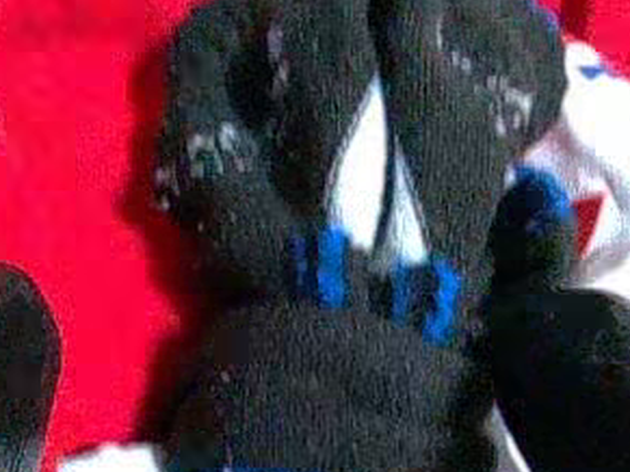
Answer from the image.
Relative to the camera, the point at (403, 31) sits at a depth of 10.4 cm.
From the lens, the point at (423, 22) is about 10.5 cm away.
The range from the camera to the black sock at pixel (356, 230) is 10.0 cm.
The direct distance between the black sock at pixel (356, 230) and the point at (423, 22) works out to 2.6 cm.
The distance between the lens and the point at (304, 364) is 9.3 cm.
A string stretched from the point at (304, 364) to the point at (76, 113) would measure 5.2 cm.
